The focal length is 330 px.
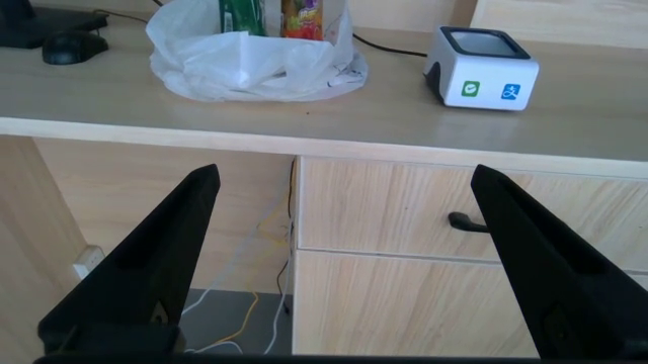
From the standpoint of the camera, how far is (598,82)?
46.0 cm

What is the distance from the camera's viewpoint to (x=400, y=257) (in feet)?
1.32

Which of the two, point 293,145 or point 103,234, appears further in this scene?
point 103,234

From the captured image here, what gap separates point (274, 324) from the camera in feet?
3.59

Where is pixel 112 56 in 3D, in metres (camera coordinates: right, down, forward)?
(-0.291, -0.182, 0.450)

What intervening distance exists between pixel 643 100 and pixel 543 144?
22.4 cm

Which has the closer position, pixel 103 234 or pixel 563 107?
pixel 563 107

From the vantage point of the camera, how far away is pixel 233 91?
324 mm

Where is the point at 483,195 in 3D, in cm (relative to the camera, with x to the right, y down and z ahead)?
(5.9, 0.3, 12.1)

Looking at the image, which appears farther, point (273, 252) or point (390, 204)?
point (273, 252)

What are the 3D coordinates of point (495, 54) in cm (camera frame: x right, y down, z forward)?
(19.6, -15.3, 37.1)

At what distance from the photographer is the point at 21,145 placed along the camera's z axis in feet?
2.70

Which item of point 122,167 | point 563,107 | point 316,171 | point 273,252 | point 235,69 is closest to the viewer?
point 235,69

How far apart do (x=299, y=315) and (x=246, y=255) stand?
619mm

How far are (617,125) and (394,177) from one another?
259 mm

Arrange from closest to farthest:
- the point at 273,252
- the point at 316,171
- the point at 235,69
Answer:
the point at 235,69
the point at 316,171
the point at 273,252

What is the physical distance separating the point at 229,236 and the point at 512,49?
0.88 meters

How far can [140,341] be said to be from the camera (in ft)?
0.20

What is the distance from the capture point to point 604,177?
322 mm

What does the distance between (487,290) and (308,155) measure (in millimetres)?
311

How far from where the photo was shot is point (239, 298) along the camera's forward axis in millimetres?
1144

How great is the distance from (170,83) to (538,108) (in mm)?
417

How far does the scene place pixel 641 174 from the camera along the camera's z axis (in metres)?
0.32
